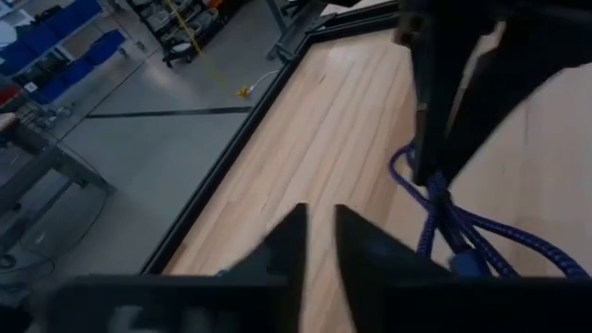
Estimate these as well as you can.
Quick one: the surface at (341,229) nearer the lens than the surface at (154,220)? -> yes
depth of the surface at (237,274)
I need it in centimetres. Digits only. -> 5.9
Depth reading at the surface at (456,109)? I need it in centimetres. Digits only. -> 13.6
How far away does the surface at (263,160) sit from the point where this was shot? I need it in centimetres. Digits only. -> 47.7
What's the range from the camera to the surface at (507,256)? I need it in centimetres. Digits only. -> 24.8
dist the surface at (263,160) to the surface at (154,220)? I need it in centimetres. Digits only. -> 186.8
